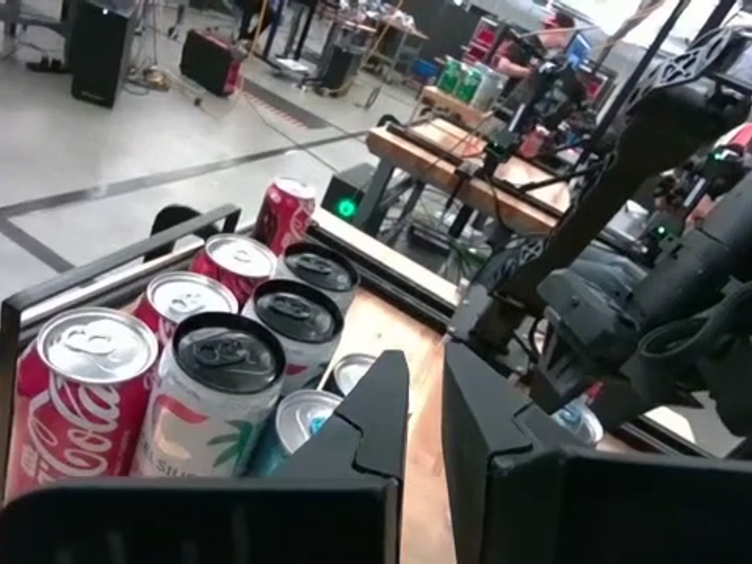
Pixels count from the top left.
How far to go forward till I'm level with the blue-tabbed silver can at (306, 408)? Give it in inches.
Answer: The blue-tabbed silver can at (306, 408) is 4.8 in ahead.
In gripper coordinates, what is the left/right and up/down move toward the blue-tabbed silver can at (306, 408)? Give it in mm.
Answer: The sideways and vertical offset from the gripper's axis to the blue-tabbed silver can at (306, 408) is 38 mm left and 88 mm down.
